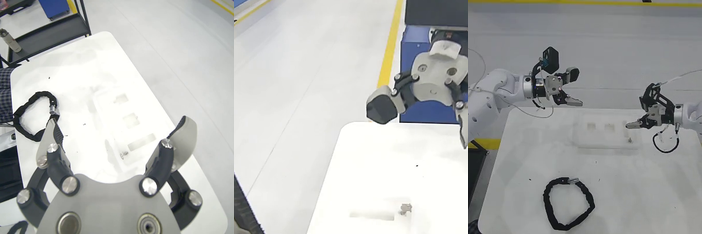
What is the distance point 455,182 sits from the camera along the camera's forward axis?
1.926ft

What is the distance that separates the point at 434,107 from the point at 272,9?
4401mm

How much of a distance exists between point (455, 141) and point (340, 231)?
439 millimetres

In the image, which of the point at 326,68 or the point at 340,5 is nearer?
the point at 326,68

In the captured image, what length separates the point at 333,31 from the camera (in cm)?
342.8

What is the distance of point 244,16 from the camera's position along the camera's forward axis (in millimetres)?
4451

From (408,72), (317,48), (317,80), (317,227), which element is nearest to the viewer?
(408,72)

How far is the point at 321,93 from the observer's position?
224.1cm

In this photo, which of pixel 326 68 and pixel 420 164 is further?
pixel 326 68

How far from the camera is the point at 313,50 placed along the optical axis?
3.012 metres

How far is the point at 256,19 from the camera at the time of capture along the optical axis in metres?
4.210

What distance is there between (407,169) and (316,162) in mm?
1020

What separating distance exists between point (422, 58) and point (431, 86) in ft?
0.134

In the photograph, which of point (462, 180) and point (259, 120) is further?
point (259, 120)

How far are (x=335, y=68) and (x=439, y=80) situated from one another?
2.330 metres

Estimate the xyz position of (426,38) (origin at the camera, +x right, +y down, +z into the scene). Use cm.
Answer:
(22.3, -22.8, 78.1)

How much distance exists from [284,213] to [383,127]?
0.823 metres

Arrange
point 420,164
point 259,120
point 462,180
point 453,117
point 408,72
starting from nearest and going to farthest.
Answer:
point 408,72 < point 462,180 < point 420,164 < point 453,117 < point 259,120

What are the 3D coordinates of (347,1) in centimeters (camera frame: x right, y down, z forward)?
(-4.3, -179.1, 442.6)

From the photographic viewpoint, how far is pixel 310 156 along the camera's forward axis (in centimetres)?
163.5

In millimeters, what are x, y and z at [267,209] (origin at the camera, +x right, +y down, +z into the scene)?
(-466, 499, 1325)

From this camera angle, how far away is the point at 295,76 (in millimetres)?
2547

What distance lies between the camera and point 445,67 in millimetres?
322
